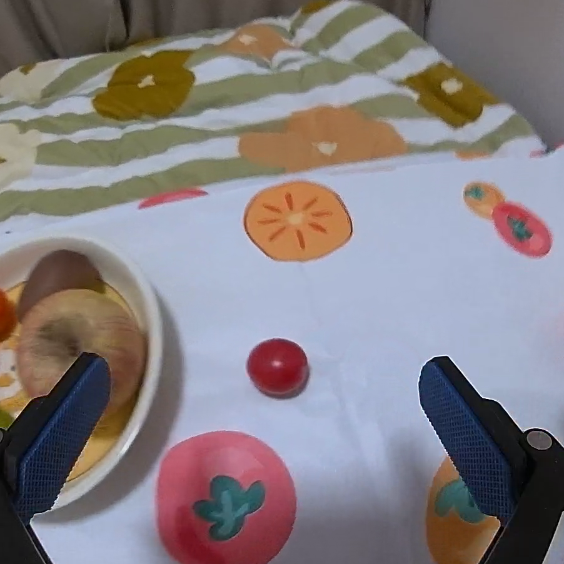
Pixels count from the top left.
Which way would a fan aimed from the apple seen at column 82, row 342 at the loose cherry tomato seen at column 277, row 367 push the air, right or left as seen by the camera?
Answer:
right
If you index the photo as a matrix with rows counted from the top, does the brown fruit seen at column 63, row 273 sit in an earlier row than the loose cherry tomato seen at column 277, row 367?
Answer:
yes
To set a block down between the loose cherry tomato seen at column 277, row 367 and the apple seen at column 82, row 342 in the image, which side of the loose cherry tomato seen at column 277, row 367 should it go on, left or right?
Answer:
left
